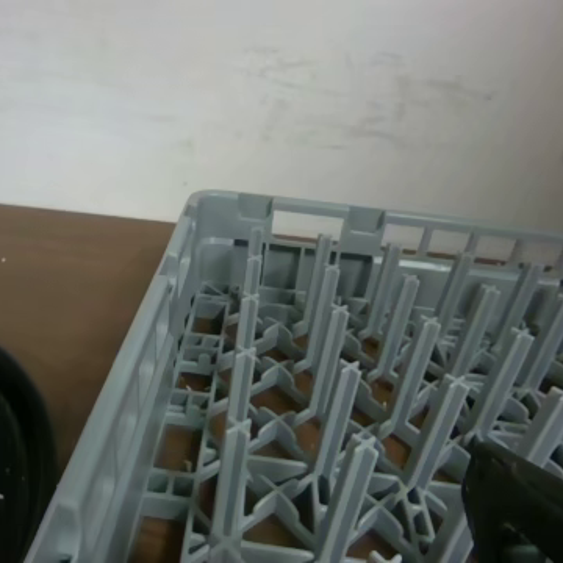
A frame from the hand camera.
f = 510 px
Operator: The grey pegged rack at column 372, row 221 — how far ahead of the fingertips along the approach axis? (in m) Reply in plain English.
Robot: The approach-axis offset between the TCP and the grey pegged rack at column 372, row 221 is 0.351 m.
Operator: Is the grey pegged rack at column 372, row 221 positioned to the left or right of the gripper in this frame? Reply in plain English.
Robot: Measured against the claw, the grey pegged rack at column 372, row 221 lies right.
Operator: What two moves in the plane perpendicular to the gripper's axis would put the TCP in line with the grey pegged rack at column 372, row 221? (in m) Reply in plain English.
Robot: In the tool frame, pointing the fingers straight at the grey pegged rack at column 372, row 221 calls for a shift of 0.138 m to the right and 0.066 m down.
